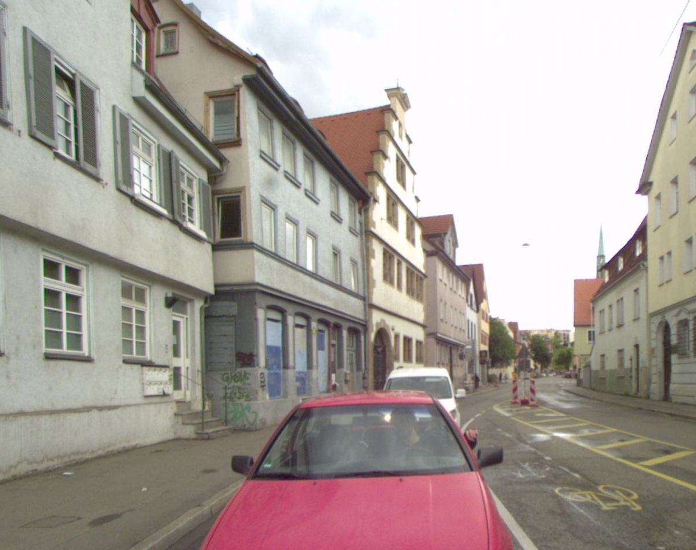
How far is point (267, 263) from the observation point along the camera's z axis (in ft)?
51.7

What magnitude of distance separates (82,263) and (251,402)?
234 inches

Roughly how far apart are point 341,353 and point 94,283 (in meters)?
12.0

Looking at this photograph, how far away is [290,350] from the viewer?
16.3 m

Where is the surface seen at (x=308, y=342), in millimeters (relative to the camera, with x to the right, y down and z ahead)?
(-1242, 2319, 18120)

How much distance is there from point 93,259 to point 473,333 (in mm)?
46879

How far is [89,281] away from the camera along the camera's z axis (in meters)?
10.1

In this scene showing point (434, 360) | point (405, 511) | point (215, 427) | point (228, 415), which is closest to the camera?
point (405, 511)

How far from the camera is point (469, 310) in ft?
165

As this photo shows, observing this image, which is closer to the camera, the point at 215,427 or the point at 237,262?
the point at 215,427

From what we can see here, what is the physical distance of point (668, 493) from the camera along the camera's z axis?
615cm

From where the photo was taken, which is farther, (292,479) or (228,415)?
(228,415)

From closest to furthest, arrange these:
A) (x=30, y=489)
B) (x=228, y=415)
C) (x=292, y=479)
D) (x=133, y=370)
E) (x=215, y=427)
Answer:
(x=292, y=479), (x=30, y=489), (x=133, y=370), (x=215, y=427), (x=228, y=415)

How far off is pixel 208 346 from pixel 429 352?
949 inches

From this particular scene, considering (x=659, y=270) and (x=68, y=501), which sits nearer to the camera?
(x=68, y=501)

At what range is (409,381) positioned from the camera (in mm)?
11596

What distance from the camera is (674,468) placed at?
25.3 ft

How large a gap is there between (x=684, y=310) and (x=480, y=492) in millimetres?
22538

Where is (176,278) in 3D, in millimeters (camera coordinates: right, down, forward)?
(-3717, 192, 12646)

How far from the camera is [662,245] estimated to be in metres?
24.1

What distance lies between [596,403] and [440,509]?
25.5m

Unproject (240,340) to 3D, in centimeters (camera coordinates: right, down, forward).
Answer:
(-280, 183, 1471)

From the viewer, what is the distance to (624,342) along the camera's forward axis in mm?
30459
